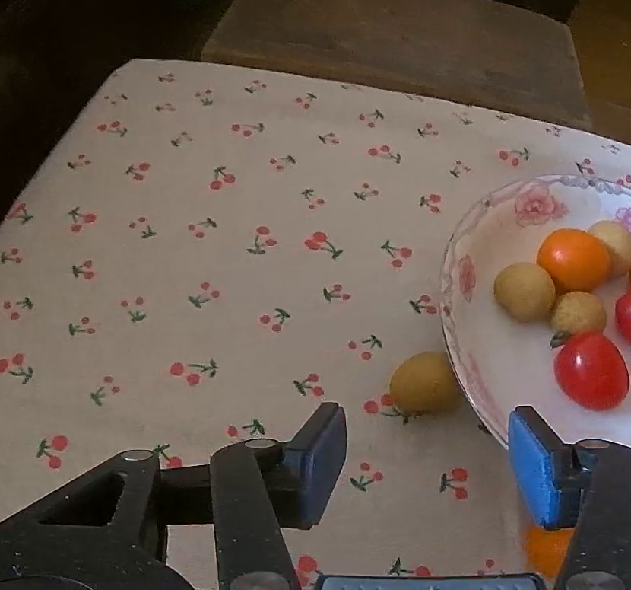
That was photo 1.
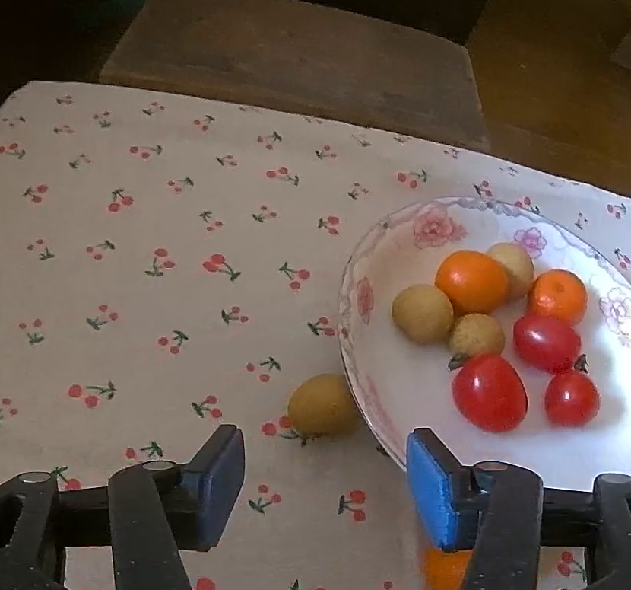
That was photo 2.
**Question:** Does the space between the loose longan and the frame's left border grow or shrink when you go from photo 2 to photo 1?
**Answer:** grow

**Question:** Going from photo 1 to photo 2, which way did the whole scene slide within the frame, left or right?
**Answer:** left

